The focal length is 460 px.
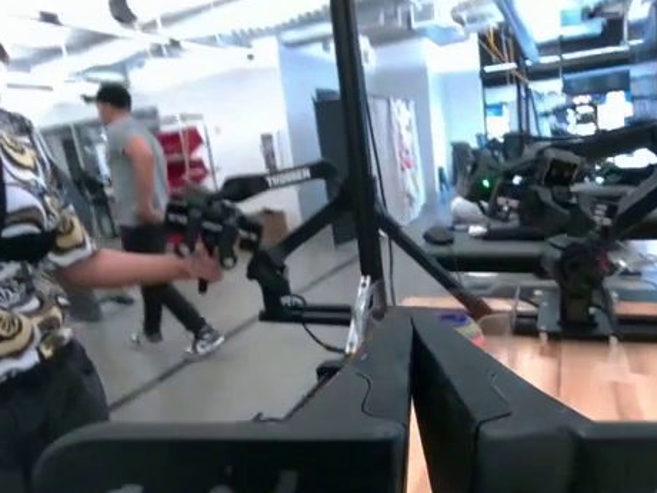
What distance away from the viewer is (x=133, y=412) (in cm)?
237.1

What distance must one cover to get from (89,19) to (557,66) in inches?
173.01

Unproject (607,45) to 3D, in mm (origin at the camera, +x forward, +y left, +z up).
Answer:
(4416, -2802, 2023)

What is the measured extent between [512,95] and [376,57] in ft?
4.931

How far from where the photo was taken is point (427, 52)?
4903mm

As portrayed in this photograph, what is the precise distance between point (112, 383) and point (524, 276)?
2.454 m

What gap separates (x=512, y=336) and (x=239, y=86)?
186.90 inches

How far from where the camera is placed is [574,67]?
14.971 feet

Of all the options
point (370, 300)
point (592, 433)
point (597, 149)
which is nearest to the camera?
point (592, 433)

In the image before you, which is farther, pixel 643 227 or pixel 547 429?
pixel 643 227

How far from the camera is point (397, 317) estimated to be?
0.097 metres

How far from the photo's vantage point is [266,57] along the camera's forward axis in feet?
16.104

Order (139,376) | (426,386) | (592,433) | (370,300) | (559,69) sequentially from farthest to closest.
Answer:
(559,69) → (139,376) → (370,300) → (426,386) → (592,433)

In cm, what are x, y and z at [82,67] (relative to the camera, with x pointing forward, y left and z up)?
(484.5, 244.7, 178.5)

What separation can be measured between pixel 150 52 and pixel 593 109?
4.588 meters

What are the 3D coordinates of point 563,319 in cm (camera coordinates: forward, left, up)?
(76.8, -40.4, -12.5)

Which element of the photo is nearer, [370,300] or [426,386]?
[426,386]

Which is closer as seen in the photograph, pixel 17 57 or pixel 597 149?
pixel 597 149

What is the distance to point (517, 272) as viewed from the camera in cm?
107.7

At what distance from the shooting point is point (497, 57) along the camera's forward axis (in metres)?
4.777

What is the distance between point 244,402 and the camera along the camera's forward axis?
230.4 centimetres

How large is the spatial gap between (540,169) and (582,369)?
30.0 cm

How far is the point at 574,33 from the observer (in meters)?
4.493
